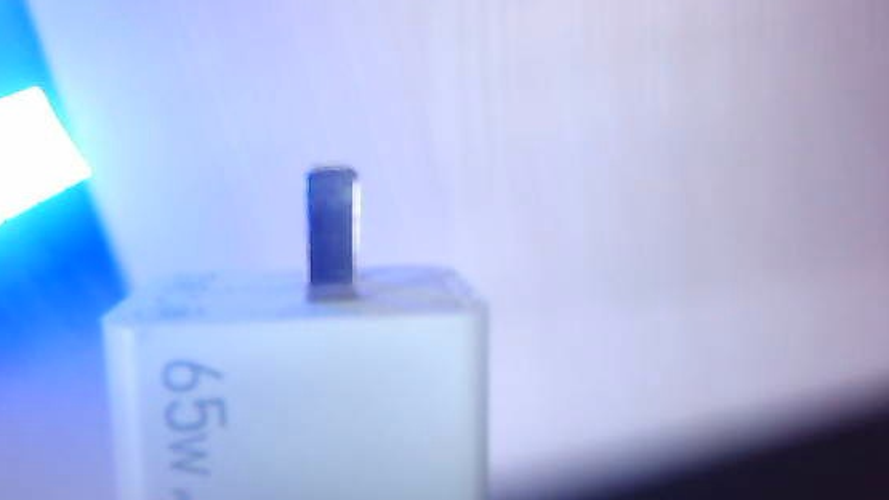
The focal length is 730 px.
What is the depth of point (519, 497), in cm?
23.8
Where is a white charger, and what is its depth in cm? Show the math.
Pixel: (301, 463)
Edges: (112, 410), (486, 410)
Apparent span = 486 - 112 = 374 px
Actual span ≈ 3.9 cm
Distance = focal length * actual span / apparent span = 730 * 3.9 / 374 = 7.6 cm
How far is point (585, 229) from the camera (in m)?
0.211
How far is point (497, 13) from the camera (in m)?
0.193
